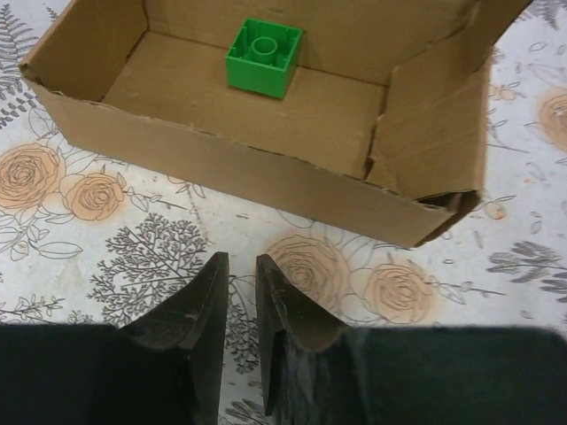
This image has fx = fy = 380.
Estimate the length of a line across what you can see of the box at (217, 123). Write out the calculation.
Actual span: about 17.7 cm
Endpoints: (57, 123), (485, 123)
Apparent span = 485 - 57 = 428 px
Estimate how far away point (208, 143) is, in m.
0.149
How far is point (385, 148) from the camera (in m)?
0.174
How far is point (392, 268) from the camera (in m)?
0.168
